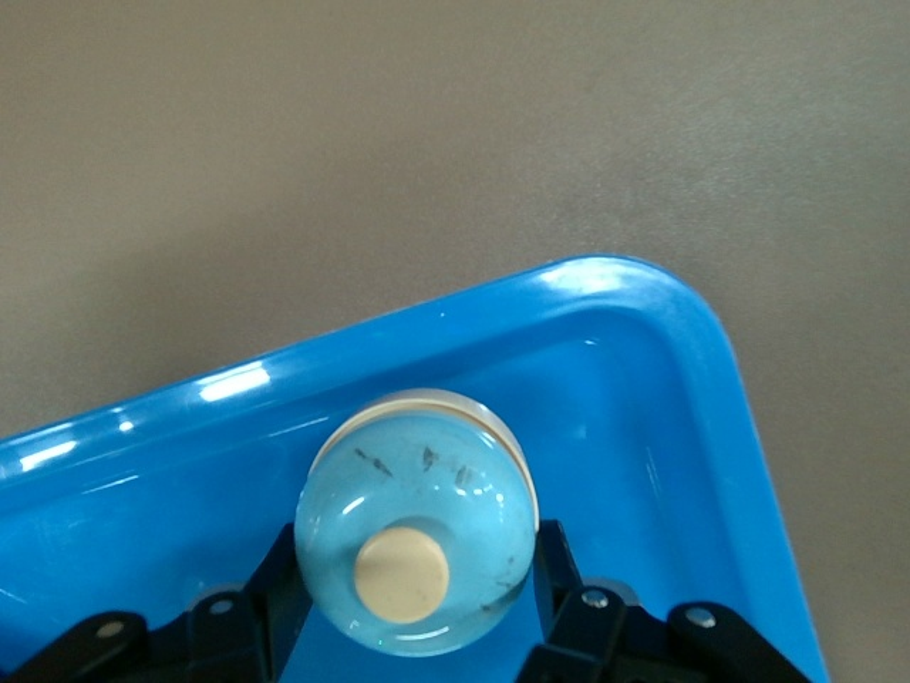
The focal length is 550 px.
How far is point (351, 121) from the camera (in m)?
0.18
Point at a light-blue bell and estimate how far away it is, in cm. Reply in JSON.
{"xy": [418, 522], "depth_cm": 11.4}
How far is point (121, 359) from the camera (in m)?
0.19
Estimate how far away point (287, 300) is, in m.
0.18
